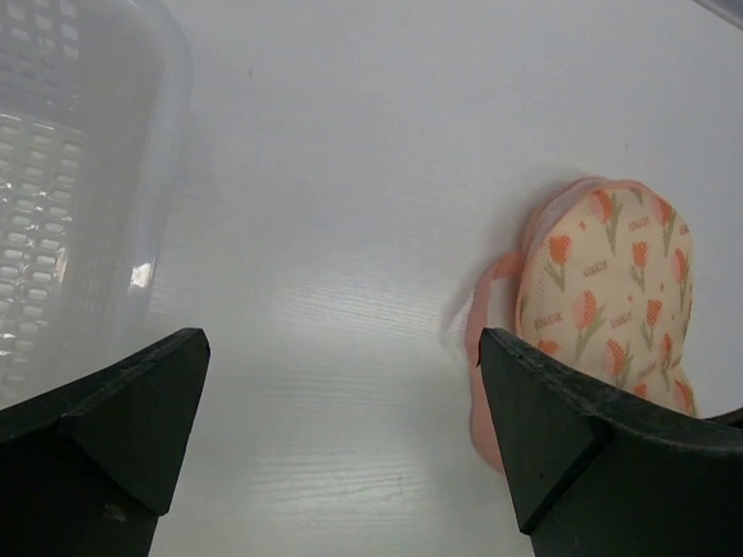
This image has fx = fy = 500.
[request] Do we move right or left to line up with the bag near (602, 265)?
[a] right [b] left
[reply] [a]
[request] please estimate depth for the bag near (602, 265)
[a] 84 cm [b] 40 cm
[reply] [b]
